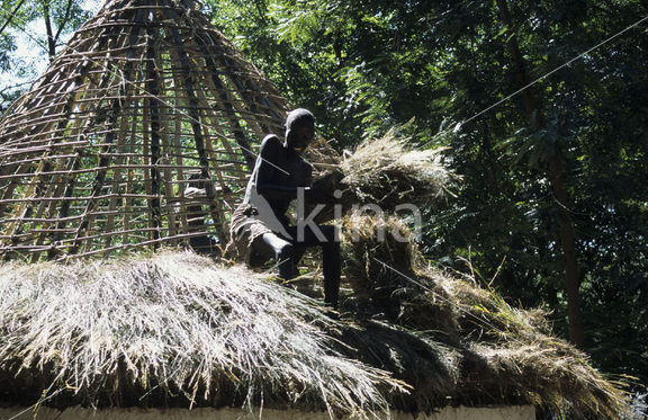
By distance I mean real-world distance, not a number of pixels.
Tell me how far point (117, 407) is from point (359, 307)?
5.68 feet

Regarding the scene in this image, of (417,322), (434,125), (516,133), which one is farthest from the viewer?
(434,125)

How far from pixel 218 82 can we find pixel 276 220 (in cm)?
237

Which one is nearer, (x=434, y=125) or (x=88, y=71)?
(x=88, y=71)

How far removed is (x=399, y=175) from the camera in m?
5.29

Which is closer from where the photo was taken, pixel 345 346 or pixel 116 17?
pixel 345 346

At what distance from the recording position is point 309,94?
15262mm

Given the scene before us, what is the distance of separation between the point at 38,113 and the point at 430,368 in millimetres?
4432

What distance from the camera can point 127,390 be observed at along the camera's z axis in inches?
177

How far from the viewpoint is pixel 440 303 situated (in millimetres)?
5402

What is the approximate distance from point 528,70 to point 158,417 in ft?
25.0

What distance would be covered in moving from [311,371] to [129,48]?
13.8 ft

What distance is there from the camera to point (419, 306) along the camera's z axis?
212 inches

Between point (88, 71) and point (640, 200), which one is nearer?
point (88, 71)

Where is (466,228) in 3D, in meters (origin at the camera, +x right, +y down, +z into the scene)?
(1.79, 0.23, 10.03)

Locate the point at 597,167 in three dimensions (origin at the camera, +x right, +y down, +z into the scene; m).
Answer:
(3.13, -0.49, 9.11)

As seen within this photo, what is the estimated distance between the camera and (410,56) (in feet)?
37.9

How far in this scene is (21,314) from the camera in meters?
4.38

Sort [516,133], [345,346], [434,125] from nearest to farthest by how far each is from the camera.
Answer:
[345,346], [516,133], [434,125]

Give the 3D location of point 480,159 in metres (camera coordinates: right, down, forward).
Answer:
(2.10, -0.68, 10.69)

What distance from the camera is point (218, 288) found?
458 cm

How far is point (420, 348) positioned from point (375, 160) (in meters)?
1.25

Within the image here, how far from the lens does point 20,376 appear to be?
4.39 meters
